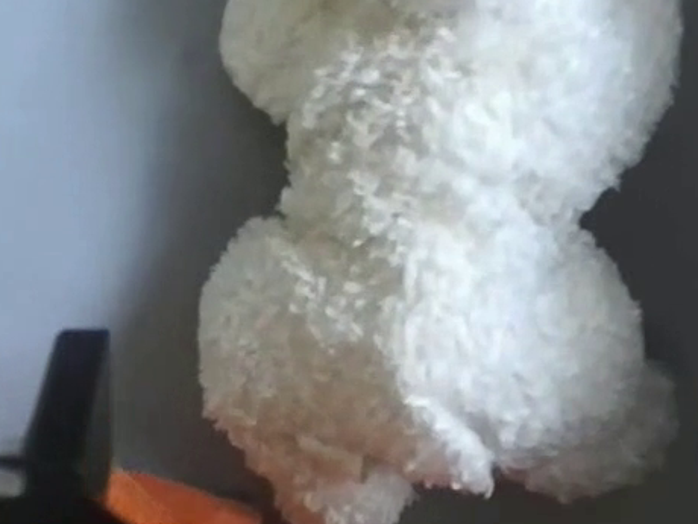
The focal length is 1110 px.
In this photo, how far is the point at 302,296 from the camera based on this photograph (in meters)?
0.23

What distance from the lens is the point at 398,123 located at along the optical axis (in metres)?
0.21

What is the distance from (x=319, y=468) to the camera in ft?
0.81

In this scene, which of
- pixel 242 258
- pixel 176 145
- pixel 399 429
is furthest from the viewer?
pixel 176 145

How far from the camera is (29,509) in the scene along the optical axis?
4.24 inches

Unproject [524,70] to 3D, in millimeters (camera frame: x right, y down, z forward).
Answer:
(31, -35, 210)

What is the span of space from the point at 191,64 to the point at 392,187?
0.09 m

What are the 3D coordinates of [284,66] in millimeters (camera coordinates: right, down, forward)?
(-15, -43, 244)

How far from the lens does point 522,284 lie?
21.6 centimetres

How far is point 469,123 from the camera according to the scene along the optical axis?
210mm

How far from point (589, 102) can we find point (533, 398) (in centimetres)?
5.8

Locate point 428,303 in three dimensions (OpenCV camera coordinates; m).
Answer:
(0.014, 0.007, 0.209)

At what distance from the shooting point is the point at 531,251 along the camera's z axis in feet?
0.71

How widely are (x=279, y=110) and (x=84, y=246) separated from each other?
7.3cm

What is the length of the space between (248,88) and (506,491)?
0.13m

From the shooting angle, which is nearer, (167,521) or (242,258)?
(242,258)

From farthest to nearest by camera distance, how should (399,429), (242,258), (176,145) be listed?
(176,145)
(242,258)
(399,429)

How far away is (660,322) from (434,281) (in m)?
0.12

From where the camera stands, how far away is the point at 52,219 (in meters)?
0.28

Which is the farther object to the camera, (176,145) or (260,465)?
(176,145)

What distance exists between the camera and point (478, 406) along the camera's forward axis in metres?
0.22

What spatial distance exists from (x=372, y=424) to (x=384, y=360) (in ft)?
0.06
